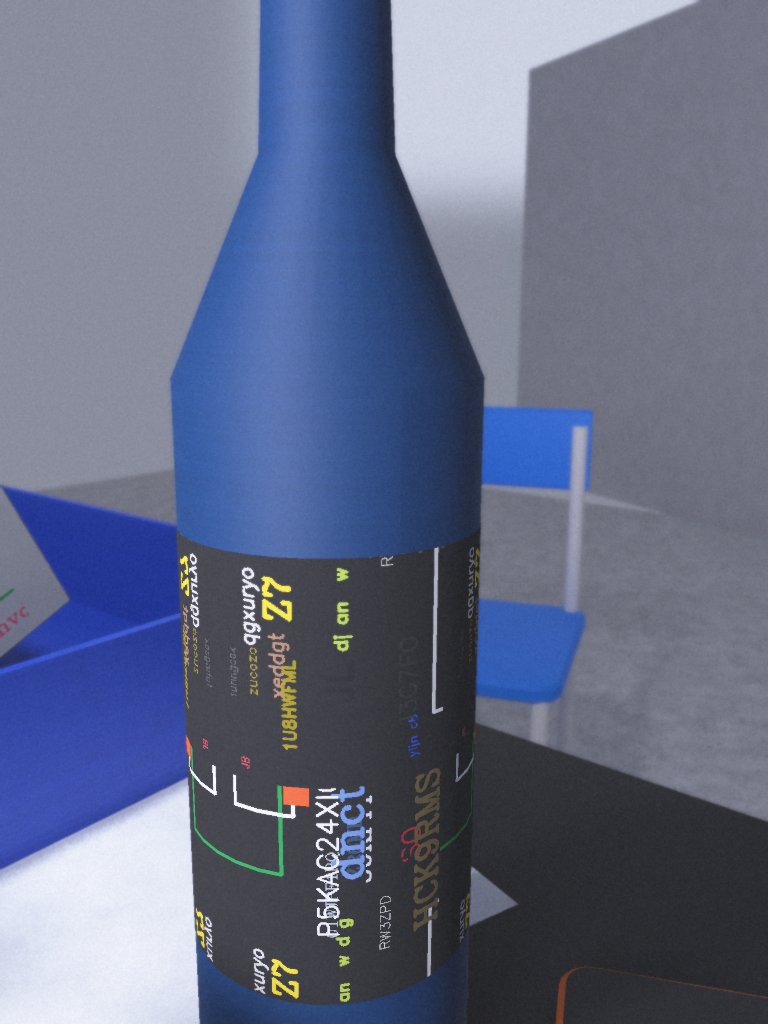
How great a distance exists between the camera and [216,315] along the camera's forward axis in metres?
0.196

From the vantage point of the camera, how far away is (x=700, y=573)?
3667 mm

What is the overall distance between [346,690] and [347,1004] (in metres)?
0.080

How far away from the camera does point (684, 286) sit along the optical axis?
4.520m

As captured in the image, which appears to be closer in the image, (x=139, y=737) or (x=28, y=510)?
(x=139, y=737)

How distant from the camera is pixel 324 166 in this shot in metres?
0.192

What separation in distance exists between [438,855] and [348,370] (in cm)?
11.9

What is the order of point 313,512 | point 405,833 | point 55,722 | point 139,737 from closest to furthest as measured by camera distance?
point 313,512 < point 405,833 < point 55,722 < point 139,737

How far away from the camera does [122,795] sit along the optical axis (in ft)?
1.218

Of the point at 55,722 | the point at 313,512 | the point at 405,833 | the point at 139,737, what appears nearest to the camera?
the point at 313,512

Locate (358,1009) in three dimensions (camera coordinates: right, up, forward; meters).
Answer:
(-0.006, -0.119, 0.215)

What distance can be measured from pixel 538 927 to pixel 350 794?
139mm

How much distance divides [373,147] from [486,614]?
156.5 centimetres

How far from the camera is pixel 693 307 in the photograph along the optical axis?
4.479 meters

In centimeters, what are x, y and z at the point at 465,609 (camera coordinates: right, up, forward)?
(1.9, -2.3, 21.3)

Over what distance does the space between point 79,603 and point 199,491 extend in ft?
1.535

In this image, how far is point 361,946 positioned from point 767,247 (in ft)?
14.488

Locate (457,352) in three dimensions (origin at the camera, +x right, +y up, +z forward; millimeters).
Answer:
(16, 36, 201)

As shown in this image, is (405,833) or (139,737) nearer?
(405,833)

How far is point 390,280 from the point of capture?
191mm

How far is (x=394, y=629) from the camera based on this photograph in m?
0.197

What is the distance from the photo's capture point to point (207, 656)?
0.207m
